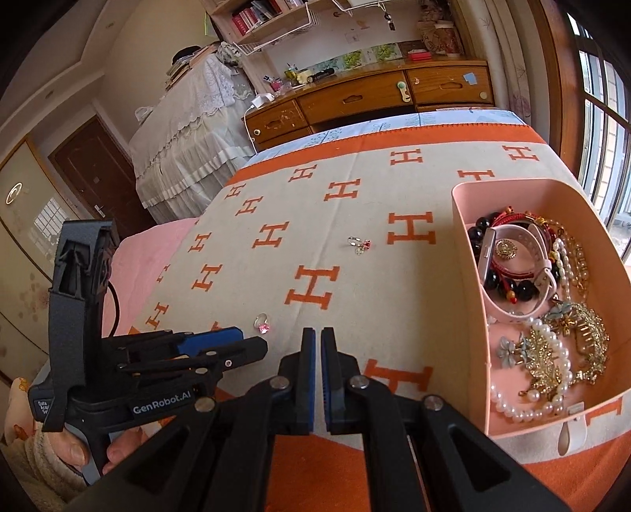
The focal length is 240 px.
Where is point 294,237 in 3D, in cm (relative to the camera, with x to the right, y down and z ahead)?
(-2.5, -4.0, 27.9)

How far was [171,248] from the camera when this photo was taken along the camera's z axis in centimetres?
80.1

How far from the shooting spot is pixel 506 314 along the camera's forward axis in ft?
0.346

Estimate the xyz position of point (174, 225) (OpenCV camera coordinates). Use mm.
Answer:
(-654, -215, 964)

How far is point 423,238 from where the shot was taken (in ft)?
0.658

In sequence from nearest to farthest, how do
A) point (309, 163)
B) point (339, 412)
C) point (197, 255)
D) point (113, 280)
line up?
1. point (339, 412)
2. point (197, 255)
3. point (309, 163)
4. point (113, 280)

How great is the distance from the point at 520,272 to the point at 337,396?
0.510ft

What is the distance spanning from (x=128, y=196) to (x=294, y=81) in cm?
274.8

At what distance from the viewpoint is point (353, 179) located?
1.010 ft

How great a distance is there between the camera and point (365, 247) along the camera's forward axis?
222 mm

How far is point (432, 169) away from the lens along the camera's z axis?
0.255 meters

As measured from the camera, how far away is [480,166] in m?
0.225

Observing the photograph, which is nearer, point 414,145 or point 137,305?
point 414,145

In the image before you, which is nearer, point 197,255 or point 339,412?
point 339,412

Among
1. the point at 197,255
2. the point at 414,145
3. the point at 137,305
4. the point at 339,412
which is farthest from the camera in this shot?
the point at 137,305

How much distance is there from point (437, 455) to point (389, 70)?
3.430ft

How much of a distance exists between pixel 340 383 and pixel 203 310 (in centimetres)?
24.0

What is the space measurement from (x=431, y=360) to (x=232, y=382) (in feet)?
0.534

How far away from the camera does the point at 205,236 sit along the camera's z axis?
395 mm

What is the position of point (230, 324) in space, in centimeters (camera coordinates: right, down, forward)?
(-8.8, 5.5, 23.4)

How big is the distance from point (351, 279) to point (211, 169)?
1.393 meters

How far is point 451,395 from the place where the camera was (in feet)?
0.384
